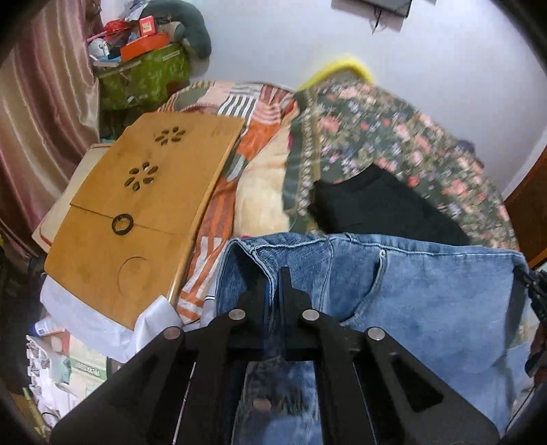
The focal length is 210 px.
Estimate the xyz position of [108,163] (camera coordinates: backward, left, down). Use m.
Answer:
(-0.366, 0.388, -0.135)

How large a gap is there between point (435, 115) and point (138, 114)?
198.1cm

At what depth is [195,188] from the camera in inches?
13.96

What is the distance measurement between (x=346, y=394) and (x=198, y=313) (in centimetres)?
30.3

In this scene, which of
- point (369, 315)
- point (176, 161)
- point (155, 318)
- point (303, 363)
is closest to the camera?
point (303, 363)

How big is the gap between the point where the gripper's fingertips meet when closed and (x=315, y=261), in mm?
38

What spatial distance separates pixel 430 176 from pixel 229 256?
0.486 metres

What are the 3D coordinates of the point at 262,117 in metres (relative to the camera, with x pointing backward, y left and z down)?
(-0.615, 0.038, -0.332)

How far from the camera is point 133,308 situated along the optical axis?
0.765 ft

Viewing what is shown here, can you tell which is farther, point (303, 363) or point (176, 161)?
point (176, 161)

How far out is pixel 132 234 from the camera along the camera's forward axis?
0.291m

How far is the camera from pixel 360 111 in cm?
43.4

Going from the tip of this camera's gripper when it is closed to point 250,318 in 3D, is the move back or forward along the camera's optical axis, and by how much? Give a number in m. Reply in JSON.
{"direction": "back", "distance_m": 0.057}

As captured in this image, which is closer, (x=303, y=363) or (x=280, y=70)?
(x=303, y=363)

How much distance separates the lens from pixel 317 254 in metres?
0.155

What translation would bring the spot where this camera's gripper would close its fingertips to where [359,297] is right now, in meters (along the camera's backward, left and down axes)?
(-0.038, -0.076, 0.033)

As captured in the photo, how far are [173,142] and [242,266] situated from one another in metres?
0.413

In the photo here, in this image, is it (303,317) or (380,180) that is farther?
(380,180)

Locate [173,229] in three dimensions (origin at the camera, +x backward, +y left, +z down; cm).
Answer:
(-30.7, 16.1, 1.3)

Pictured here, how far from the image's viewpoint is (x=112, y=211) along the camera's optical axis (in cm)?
30.6

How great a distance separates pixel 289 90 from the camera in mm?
637

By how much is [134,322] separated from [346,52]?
1444 mm

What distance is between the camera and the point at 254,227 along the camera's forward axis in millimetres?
285

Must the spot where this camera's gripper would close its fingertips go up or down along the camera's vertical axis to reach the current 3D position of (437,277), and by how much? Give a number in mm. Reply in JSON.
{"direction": "down", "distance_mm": 24}

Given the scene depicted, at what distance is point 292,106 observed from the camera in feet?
1.863

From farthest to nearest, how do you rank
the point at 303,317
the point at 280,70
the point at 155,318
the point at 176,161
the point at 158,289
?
the point at 280,70 → the point at 176,161 → the point at 158,289 → the point at 155,318 → the point at 303,317

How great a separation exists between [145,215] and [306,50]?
1.232 m
